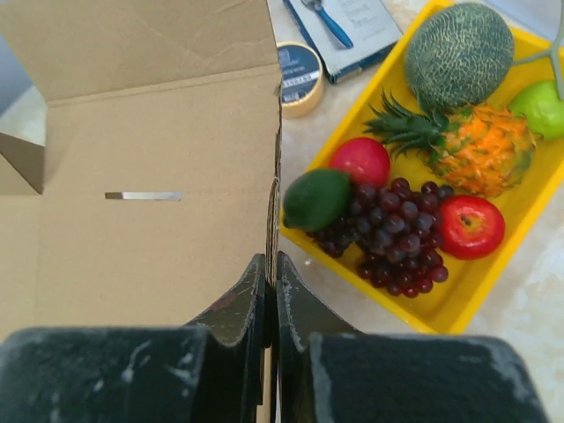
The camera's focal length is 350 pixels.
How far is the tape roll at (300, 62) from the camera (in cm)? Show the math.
Real size ≈ 10.3 cm
Edges: (299, 43), (304, 114)
Size in the image = √((304 − 299)² + (114 − 43)²) = 71 px
Distance from the camera = focal length × real size / size in the image = 350 × 10.3 / 71 = 50.8 cm
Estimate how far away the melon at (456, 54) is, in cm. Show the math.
Real size ≈ 11.3 cm
Edges: (424, 22), (493, 91)
Size in the image = √((493 − 424)² + (91 − 22)²) = 98 px
Distance from the camera = focal length × real size / size in the image = 350 × 11.3 / 98 = 40.4 cm
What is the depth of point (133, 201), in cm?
21.4
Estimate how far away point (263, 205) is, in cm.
17.8
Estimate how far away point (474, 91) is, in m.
0.390
